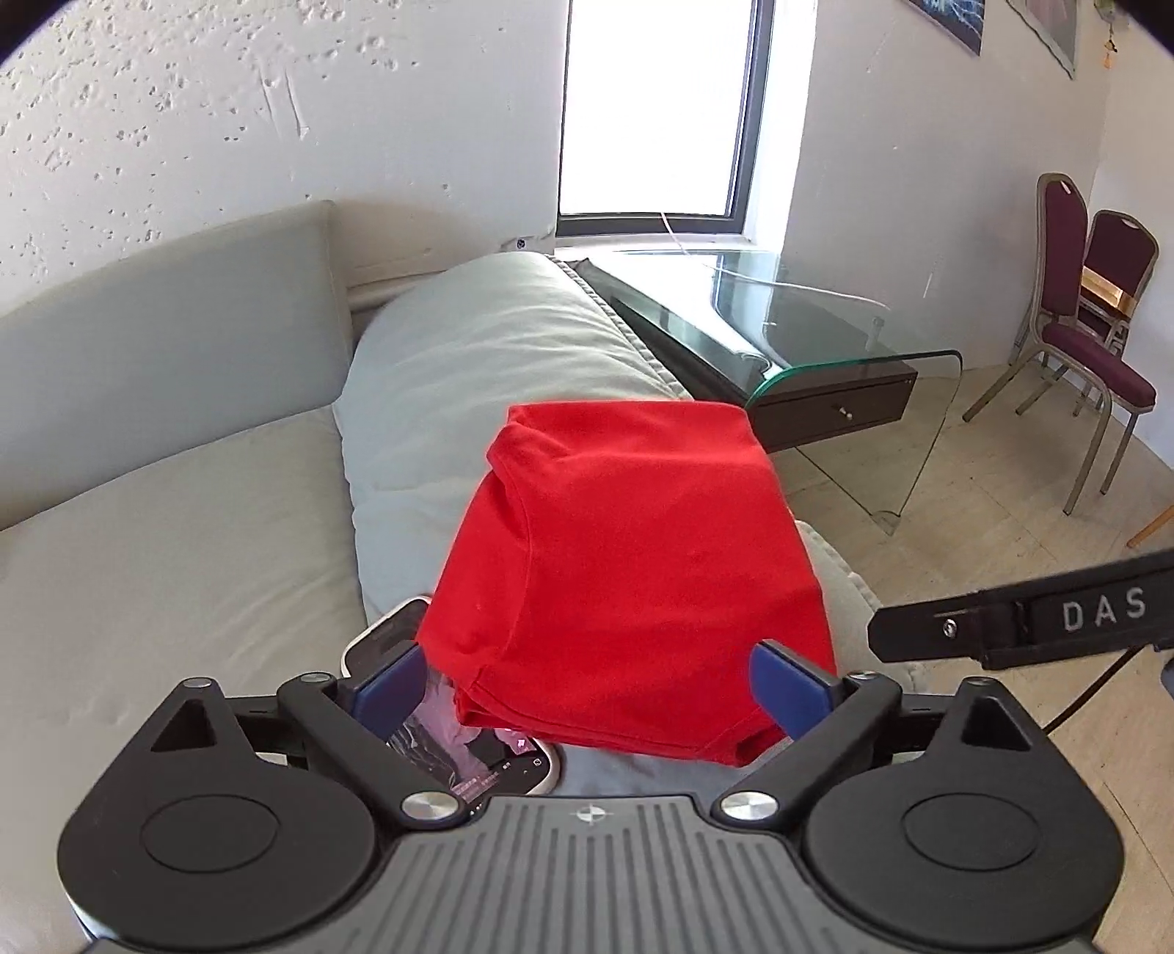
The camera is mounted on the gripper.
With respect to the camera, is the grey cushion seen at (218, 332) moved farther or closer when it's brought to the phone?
closer

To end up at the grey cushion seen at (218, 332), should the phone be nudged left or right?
left

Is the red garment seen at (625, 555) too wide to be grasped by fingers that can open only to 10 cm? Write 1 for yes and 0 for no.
1

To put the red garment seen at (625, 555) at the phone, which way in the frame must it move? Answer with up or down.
down

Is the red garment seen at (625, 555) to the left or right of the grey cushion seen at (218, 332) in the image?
right

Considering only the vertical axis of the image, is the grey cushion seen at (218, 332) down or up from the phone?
up

